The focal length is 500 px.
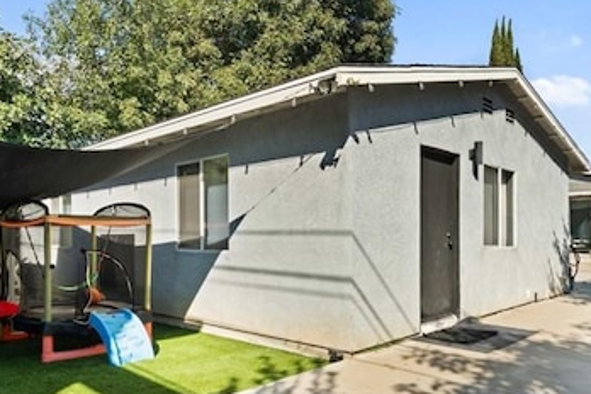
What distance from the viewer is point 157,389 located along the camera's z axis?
15.1 ft

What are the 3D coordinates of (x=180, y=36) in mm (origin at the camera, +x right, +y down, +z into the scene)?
(-4306, -6025, 19781)

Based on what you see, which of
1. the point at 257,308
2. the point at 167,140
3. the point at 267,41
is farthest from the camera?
the point at 267,41

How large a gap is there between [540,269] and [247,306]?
6363 mm

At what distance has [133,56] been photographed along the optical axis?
19706 mm

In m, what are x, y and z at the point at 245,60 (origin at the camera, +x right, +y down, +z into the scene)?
(-1.78, -4.90, 18.74)

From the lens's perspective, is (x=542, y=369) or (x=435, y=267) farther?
(x=435, y=267)

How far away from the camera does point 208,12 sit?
63.3 feet

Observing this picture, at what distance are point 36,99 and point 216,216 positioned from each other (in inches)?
411

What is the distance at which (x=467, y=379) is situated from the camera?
4.62m

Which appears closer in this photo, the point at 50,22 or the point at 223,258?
the point at 223,258

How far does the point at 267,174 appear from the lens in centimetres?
669

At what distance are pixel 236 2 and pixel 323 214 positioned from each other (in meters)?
15.6

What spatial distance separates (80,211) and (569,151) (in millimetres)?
10676

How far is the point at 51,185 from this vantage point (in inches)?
244

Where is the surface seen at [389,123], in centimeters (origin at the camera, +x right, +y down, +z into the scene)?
(116, -89, 619)

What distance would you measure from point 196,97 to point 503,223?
1333cm

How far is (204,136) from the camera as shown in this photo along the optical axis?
769cm

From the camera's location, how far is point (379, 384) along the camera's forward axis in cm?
452

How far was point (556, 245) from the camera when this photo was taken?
10.6m

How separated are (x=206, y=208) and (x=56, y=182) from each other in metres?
2.21

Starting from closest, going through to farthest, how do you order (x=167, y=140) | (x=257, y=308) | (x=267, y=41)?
(x=257, y=308), (x=167, y=140), (x=267, y=41)

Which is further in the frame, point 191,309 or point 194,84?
point 194,84
